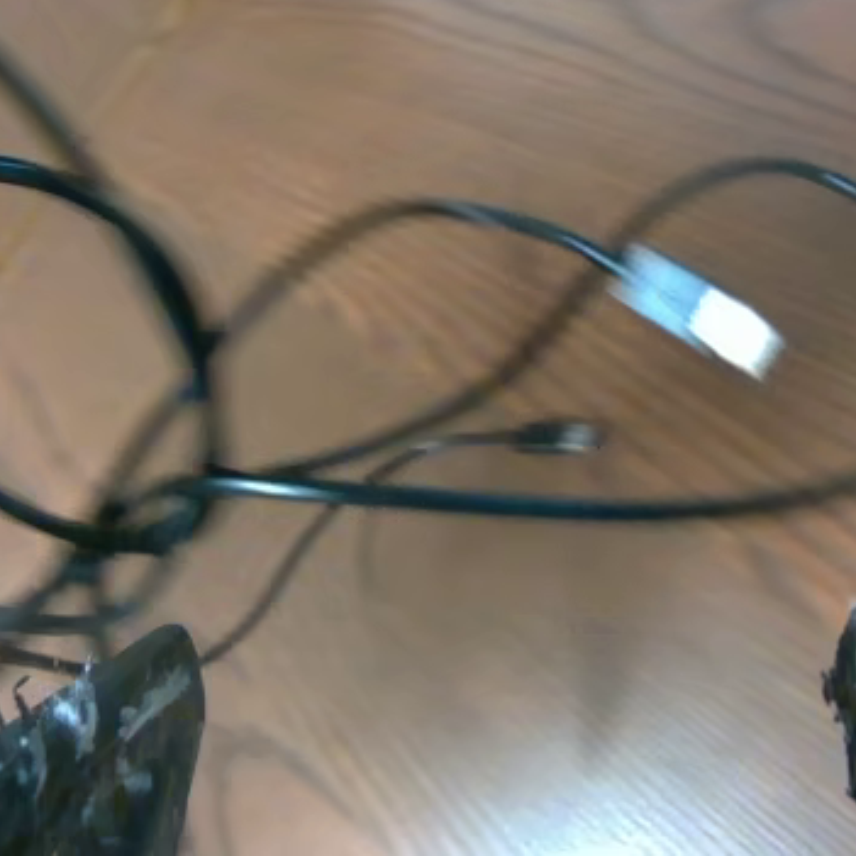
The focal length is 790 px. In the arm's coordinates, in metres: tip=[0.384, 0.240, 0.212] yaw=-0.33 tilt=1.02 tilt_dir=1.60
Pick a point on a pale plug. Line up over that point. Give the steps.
Pale plug: pixel (706, 323)
Going straight down, the gripper lands at: (820, 793)
Offset right in the picture ≈ -0.014 m
Offset up in the picture ≈ 0.186 m
Picture right, in the arm's axes = (cos(yaw), sin(yaw)) = (cos(-0.33), sin(-0.33)) = (0.946, -0.324)
Picture up, in the arm's axes = (-sin(yaw), cos(yaw)) = (0.324, 0.946)
Move = offset right × picture right + offset up × picture up = -0.014 × (0.946, -0.324) + 0.186 × (0.324, 0.946) = (0.047, 0.180) m
New position = tip + move = (0.384, 0.240) + (0.047, 0.180) = (0.431, 0.420) m
Distance to move = √(0.047² + 0.180²) = 0.186 m
Lined up before the move (within 0.02 m)? 0.186 ≥ 0.02, so no
